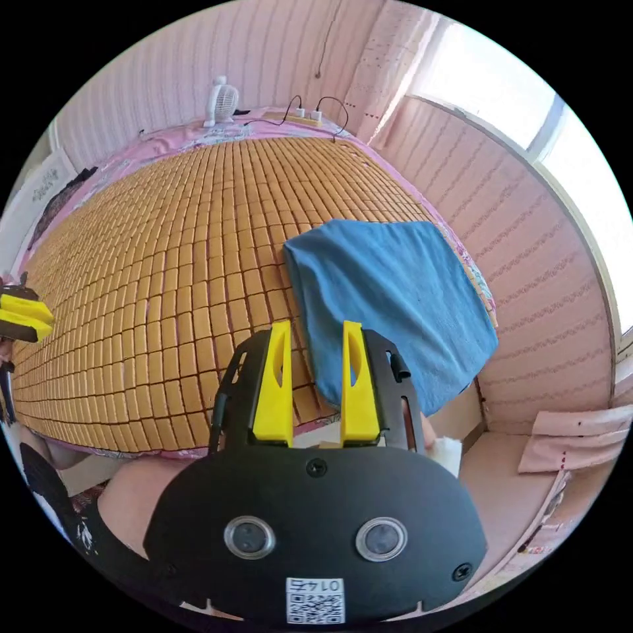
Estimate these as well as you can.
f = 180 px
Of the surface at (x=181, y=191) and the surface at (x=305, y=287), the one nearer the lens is the surface at (x=305, y=287).
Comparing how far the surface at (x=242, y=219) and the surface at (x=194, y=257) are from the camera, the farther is the surface at (x=242, y=219).
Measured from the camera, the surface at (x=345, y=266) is 25.6 cm away.
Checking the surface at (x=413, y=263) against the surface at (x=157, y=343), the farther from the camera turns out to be the surface at (x=413, y=263).
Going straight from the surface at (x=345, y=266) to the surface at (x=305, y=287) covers 6.7 cm.
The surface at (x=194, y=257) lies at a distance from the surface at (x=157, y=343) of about 14.6 cm.
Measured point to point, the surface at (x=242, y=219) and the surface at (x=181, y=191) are 24.0 cm apart.
